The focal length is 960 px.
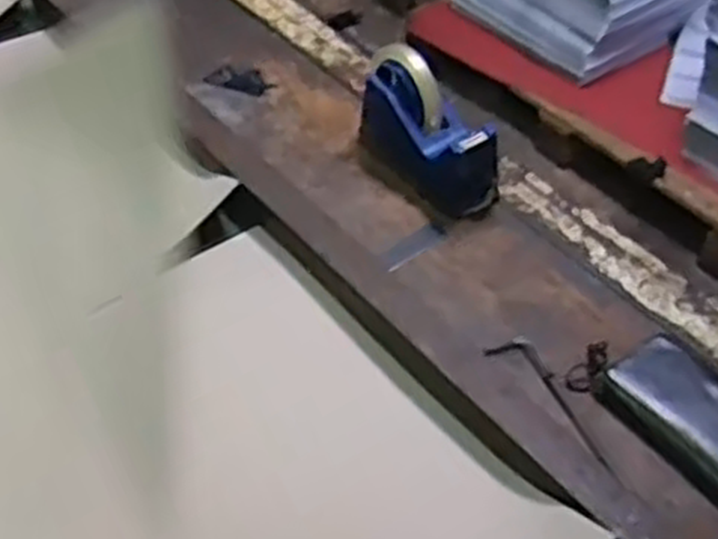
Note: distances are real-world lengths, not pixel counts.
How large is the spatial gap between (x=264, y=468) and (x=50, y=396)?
0.21 metres

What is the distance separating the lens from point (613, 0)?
2.14m

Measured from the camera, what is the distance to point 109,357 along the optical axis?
0.87 m

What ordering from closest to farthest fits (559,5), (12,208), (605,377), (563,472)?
(563,472) < (605,377) < (12,208) < (559,5)

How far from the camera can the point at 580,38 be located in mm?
2186

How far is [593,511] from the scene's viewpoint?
65.4cm

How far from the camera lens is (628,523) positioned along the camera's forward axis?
0.65 m

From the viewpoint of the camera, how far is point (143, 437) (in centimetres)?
81.6

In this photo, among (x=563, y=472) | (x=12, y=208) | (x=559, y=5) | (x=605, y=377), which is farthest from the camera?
(x=559, y=5)

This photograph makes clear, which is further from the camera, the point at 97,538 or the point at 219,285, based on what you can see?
the point at 219,285

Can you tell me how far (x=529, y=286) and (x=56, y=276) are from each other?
450 mm

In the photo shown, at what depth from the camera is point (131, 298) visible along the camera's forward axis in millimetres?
898

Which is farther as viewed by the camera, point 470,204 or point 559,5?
point 559,5

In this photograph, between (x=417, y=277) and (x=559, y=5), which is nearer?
(x=417, y=277)

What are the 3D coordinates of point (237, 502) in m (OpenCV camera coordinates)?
(-0.098, 0.186, 0.781)

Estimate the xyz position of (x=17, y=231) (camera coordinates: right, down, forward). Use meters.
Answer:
(-0.358, -0.041, 1.015)

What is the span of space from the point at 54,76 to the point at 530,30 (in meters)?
1.51

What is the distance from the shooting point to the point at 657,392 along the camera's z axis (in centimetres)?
74.9

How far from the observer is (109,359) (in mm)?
872

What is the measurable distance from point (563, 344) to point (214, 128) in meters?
0.40

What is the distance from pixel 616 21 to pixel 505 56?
31.8 centimetres

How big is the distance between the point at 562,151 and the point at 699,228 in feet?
1.20

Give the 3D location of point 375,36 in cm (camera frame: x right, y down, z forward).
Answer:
(4.5, -62.9, 257.1)
